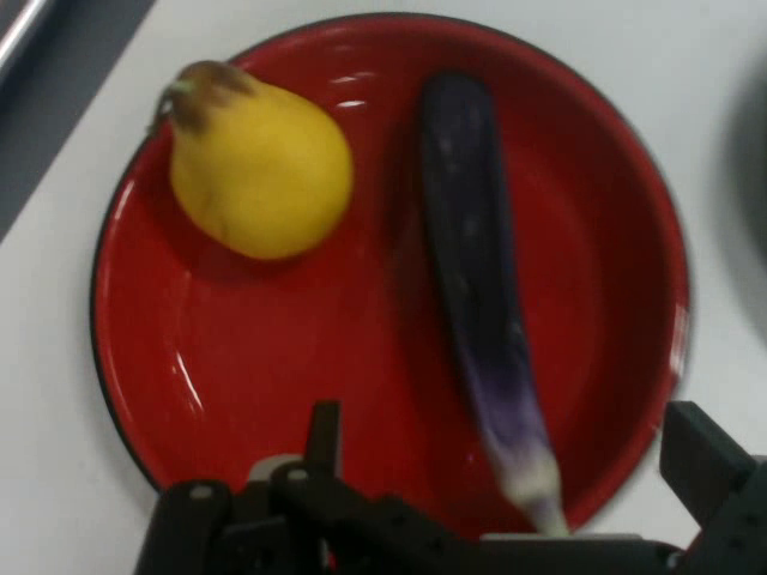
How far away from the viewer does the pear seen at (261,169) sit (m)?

0.281 meters

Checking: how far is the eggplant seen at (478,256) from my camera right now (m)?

0.313 meters

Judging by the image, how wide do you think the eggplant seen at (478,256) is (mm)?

31 millimeters

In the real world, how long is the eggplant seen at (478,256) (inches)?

7.6 inches

